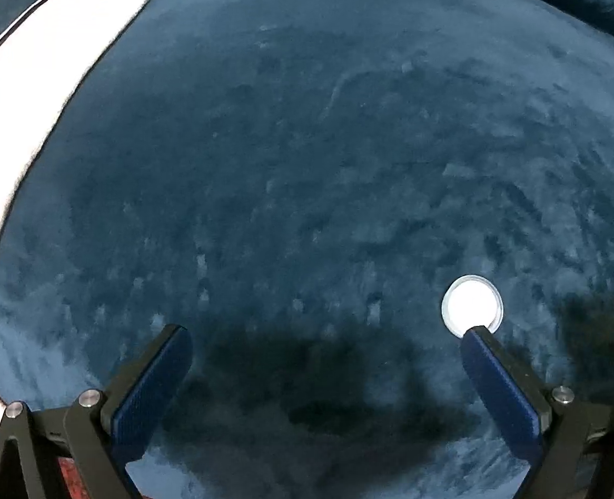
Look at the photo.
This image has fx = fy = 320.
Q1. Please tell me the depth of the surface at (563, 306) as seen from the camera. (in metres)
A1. 0.185 metres

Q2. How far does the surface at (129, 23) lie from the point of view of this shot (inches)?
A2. 12.1 inches

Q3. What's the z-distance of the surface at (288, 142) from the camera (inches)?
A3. 9.1 inches

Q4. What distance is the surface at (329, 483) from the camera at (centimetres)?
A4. 15.1 centimetres

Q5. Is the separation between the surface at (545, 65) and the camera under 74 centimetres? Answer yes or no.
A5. yes

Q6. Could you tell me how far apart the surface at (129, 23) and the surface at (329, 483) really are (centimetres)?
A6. 53.3 centimetres

